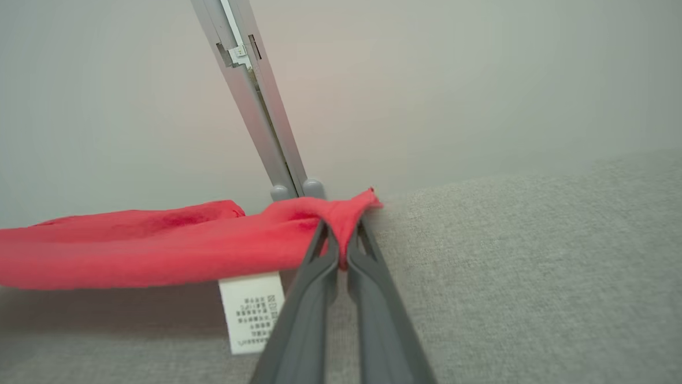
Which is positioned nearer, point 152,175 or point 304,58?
point 304,58

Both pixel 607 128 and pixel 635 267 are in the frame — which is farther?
pixel 607 128

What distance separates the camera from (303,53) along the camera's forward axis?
43.8cm

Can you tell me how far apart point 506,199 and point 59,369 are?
1.096 ft

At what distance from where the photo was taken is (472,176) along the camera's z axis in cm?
54.8

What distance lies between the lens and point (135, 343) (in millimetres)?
170

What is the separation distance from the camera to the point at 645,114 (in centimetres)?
46.6

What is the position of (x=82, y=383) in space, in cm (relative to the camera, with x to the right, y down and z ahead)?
(-15.3, 11.4, 15.4)

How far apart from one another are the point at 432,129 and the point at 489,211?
0.31 m

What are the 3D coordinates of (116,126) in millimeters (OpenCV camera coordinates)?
(-422, -123, 513)

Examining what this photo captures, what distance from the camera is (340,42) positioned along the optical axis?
0.43 meters

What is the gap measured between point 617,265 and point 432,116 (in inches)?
14.65

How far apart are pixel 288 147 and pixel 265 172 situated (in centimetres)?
7.5

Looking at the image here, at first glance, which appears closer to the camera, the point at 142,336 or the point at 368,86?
the point at 142,336

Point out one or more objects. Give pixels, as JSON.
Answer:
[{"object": "garment", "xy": [137, 243]}]

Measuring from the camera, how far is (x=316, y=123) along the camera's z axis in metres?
0.50

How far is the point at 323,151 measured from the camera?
20.91 inches

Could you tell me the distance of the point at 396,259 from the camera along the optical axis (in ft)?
0.62
